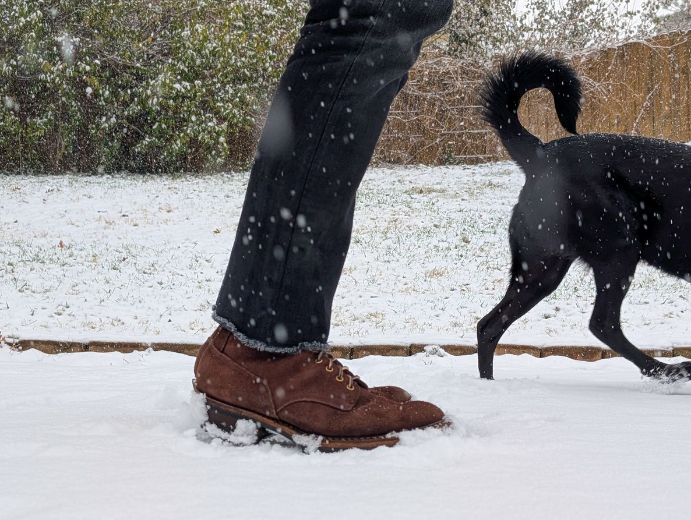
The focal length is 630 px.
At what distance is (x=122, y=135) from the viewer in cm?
1091

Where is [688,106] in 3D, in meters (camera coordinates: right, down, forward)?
(5.53, -2.47, 10.26)

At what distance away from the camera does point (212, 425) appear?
1.27 metres

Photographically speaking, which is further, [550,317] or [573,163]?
[550,317]

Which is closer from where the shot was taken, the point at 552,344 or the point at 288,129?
the point at 288,129

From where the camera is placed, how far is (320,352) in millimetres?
1255

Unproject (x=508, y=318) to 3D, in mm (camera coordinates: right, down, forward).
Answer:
(627, 224, 2444)

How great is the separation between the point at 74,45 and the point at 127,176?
2256mm

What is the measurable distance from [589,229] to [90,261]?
411 cm

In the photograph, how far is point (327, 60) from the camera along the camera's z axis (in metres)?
1.22

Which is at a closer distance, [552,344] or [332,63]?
[332,63]

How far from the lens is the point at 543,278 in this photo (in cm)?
243

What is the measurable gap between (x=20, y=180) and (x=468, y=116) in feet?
25.0

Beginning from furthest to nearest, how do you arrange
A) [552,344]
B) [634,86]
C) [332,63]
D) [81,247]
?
[634,86] > [81,247] > [552,344] > [332,63]

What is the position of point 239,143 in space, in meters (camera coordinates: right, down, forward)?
(-1.91, -2.09, 11.41)

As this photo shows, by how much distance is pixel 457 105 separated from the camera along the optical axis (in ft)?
37.1

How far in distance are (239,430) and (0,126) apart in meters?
10.9

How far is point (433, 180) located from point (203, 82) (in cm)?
420

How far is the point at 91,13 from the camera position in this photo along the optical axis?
1032 centimetres

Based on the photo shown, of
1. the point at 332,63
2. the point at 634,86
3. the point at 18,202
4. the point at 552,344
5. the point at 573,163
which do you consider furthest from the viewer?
the point at 634,86

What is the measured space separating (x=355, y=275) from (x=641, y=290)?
6.69 feet

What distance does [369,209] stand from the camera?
290 inches

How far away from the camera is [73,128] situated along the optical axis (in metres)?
10.7
